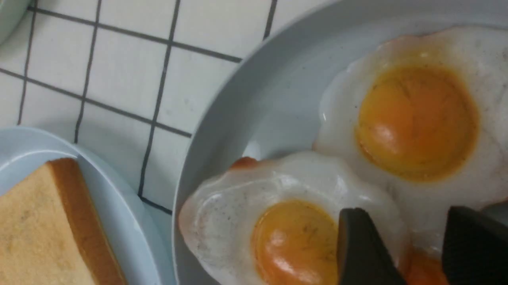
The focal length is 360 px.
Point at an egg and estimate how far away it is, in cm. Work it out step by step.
Position in the image: (258, 216)
Edges: (178, 218), (401, 218)
Span in the image = 401 - 178 = 223 px
True span ≈ 8.9 cm
Depth = focal length × true span / span in the image = 360 × 8.9 / 223 = 14.4 cm
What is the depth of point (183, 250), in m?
0.165
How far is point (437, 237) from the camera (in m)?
0.130
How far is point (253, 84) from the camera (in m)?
0.155
